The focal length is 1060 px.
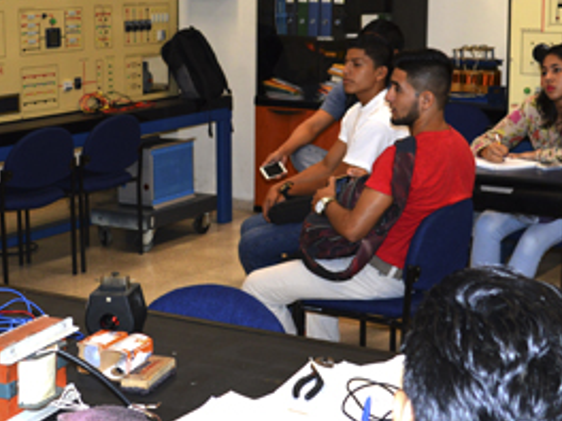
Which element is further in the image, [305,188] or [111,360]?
[305,188]

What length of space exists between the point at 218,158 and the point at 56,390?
5089mm

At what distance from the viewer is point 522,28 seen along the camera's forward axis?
6.46 meters

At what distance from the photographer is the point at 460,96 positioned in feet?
21.4

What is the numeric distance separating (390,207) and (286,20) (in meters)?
3.78

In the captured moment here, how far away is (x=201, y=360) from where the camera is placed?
2.11 m

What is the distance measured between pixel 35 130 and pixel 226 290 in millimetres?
3052

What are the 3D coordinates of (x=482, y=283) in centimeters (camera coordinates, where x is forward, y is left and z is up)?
(117, -22, -8)

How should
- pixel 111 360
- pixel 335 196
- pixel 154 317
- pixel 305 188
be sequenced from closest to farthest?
1. pixel 111 360
2. pixel 154 317
3. pixel 335 196
4. pixel 305 188

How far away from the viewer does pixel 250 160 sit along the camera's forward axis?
7.59 metres

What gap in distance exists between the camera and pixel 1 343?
178 cm

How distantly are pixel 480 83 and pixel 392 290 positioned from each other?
10.4ft

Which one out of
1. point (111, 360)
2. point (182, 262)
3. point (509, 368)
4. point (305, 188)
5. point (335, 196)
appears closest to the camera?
point (509, 368)

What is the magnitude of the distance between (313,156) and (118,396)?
374 cm

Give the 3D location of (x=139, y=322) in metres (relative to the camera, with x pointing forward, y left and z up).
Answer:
(2.21, 0.30, -0.23)

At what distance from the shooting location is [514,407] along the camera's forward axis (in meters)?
1.12

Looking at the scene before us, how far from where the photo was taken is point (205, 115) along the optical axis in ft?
22.3

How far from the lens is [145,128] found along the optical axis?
6423mm

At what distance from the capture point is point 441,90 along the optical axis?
3.77 meters

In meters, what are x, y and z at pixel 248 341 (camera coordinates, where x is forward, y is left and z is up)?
(2.23, 0.07, -0.27)

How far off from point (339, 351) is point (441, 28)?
5073 mm

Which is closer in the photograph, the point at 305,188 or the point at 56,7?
the point at 305,188

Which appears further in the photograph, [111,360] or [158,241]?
[158,241]
